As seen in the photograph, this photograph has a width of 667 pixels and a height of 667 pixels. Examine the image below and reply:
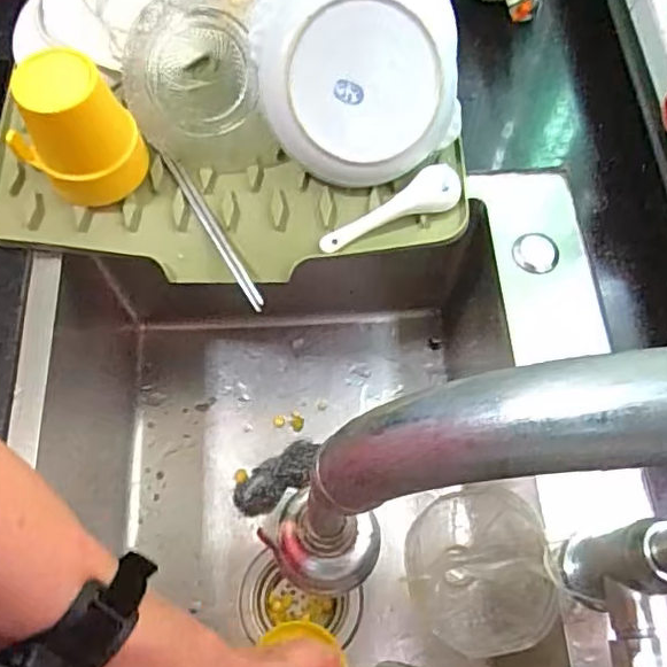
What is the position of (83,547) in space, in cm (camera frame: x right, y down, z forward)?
(-13.2, 11.2, 34.0)

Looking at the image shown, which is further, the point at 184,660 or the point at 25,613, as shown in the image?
the point at 184,660

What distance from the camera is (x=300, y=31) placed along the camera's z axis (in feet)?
1.606

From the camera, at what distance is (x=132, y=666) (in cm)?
34.8

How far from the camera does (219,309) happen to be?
70.3 cm

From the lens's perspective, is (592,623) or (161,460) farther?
(161,460)

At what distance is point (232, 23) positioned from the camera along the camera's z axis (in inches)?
20.01

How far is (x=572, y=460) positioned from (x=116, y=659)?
0.304 meters

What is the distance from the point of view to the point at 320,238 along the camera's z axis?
1.761 ft

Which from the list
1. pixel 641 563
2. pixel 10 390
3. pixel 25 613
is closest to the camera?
pixel 25 613

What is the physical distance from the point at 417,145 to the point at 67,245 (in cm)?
29.3

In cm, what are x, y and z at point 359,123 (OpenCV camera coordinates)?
(2.0, -16.4, 51.1)

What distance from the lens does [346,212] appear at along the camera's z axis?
55.8 centimetres

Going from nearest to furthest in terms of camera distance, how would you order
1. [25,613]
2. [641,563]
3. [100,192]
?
1. [25,613]
2. [641,563]
3. [100,192]

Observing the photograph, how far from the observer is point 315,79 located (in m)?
0.497

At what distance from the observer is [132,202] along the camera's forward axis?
54.5 cm

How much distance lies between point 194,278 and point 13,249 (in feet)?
0.484

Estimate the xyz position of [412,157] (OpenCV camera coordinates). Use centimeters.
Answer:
(6.4, -14.2, 52.8)

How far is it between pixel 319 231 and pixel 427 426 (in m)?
0.409

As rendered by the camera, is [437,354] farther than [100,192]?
Yes

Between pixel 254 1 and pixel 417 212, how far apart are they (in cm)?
20.7

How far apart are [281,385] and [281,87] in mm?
299

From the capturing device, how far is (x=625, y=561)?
36.4 cm
